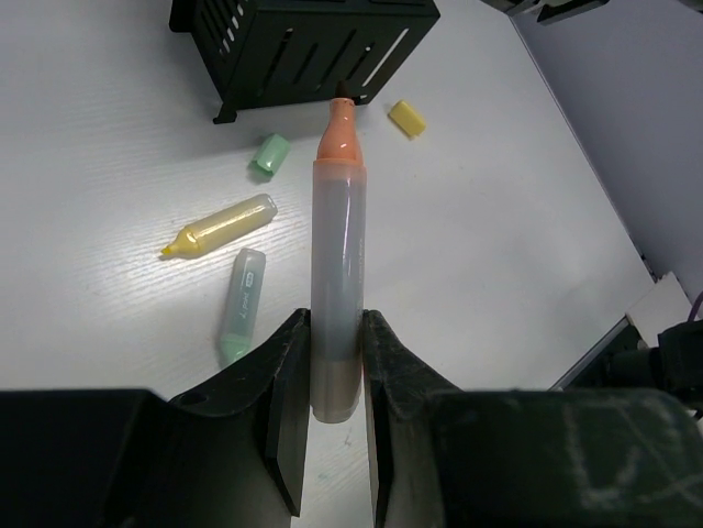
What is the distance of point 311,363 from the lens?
95mm

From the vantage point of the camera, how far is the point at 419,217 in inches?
18.57

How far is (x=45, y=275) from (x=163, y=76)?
19.7 cm

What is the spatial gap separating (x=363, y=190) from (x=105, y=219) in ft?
0.86

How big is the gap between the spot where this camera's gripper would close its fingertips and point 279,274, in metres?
0.23

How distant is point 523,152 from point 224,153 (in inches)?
17.11

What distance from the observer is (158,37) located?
14.98 inches

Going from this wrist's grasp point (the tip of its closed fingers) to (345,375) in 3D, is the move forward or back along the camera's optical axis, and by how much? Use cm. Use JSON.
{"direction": "back", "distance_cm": 2.2}

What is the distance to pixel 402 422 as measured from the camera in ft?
0.11

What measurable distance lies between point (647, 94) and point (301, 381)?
801 millimetres

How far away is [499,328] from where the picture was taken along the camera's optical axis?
48.0 cm

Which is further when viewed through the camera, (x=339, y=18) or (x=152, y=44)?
(x=152, y=44)

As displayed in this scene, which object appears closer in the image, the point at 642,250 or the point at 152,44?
the point at 152,44

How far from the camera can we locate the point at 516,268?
1.726ft

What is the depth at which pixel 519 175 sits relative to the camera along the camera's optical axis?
1.940ft

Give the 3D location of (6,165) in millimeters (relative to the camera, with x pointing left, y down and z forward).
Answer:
(239, -72, 291)

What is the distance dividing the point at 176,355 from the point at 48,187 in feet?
0.49

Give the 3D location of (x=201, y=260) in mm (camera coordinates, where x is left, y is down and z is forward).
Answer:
(121, -8, 338)

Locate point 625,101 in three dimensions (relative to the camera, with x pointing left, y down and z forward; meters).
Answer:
(-0.439, -0.272, 0.688)

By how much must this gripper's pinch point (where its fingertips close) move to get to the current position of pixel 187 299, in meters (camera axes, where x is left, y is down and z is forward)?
(0.120, 0.006, 0.174)

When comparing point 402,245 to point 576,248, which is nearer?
point 402,245

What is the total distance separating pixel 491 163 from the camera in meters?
0.57

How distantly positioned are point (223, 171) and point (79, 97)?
11.8 centimetres

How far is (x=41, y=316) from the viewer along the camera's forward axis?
0.902ft

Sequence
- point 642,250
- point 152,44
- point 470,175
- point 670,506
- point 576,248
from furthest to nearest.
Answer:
point 642,250 > point 576,248 > point 470,175 > point 152,44 > point 670,506

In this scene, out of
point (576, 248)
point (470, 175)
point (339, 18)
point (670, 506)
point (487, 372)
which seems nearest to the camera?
point (670, 506)

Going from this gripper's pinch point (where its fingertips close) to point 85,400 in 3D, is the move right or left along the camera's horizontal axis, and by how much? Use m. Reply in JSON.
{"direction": "left", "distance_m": 0.016}
